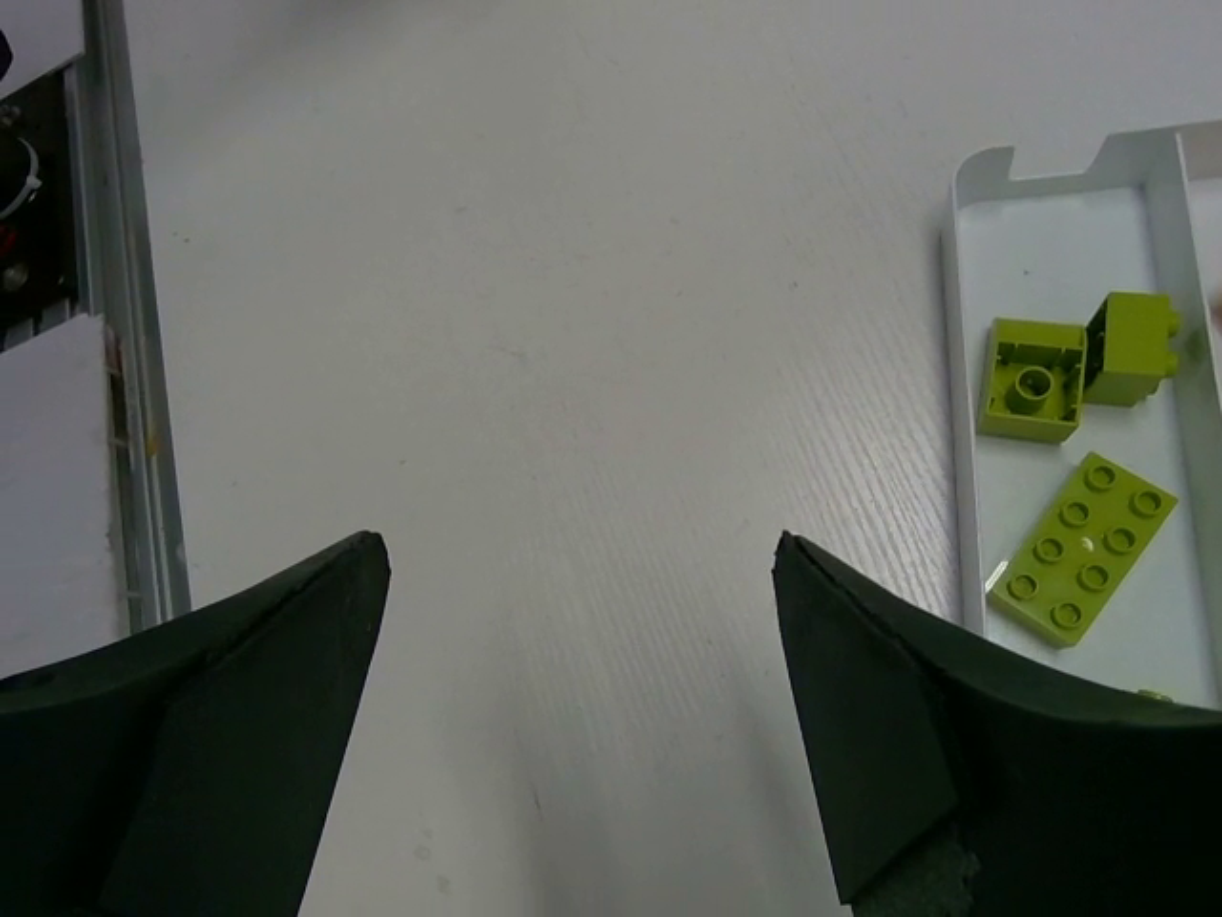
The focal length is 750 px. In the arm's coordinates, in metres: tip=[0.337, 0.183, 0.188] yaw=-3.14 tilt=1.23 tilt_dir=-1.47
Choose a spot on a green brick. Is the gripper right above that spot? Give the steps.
Green brick: pixel (1054, 587)
Going straight down, the gripper lands at: (703, 642)
Error right in the picture ≈ 0.127 m
Error up in the picture ≈ 0.014 m
Picture right, in the arm's axes = (cos(yaw), sin(yaw)) = (cos(-3.14), sin(-3.14)) = (-1.000, -0.002)
Picture up, in the arm's axes = (-sin(yaw), cos(yaw)) = (0.002, -1.000)
Move = error right * picture right + error up * picture up = 0.127 * (-1.000, -0.002) + 0.014 * (0.002, -1.000) = (-0.127, -0.014) m
Goal = tip + move = (0.337, 0.183) + (-0.127, -0.014) = (0.210, 0.169) m
Distance to move = sqrt((-0.127)^2 + (-0.014)^2) = 0.128 m
Lined up (within 0.02 m)? 0.128 >= 0.02, so no
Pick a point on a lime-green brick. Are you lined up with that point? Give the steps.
Lime-green brick: pixel (1037, 358)
Going straight down, the gripper lands at: (703, 642)
Error right in the picture ≈ 0.136 m
Error up in the picture ≈ 0.103 m
Picture right, in the arm's axes = (cos(yaw), sin(yaw)) = (cos(-3.14), sin(-3.14)) = (-1.000, -0.002)
Picture up, in the arm's axes = (-sin(yaw), cos(yaw)) = (0.002, -1.000)
Move = error right * picture right + error up * picture up = 0.136 * (-1.000, -0.002) + 0.103 * (0.002, -1.000) = (-0.136, -0.103) m
Goal = tip + move = (0.337, 0.183) + (-0.136, -0.103) = (0.201, 0.080) m
Distance to move = sqrt((-0.136)^2 + (-0.103)^2) = 0.171 m
Lined up (within 0.02 m)? 0.171 >= 0.02, so no
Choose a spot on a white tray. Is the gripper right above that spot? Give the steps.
White tray: pixel (1033, 247)
Going straight down, the gripper lands at: (703, 642)
Error right in the picture ≈ 0.146 m
Error up in the picture ≈ 0.160 m
Picture right, in the arm's axes = (cos(yaw), sin(yaw)) = (cos(-3.14), sin(-3.14)) = (-1.000, -0.002)
Picture up, in the arm's axes = (-sin(yaw), cos(yaw)) = (0.002, -1.000)
Move = error right * picture right + error up * picture up = 0.146 * (-1.000, -0.002) + 0.160 * (0.002, -1.000) = (-0.146, -0.160) m
Goal = tip + move = (0.337, 0.183) + (-0.146, -0.160) = (0.191, 0.023) m
Distance to move = sqrt((-0.146)^2 + (-0.160)^2) = 0.217 m
Lined up (within 0.02 m)? 0.217 >= 0.02, so no
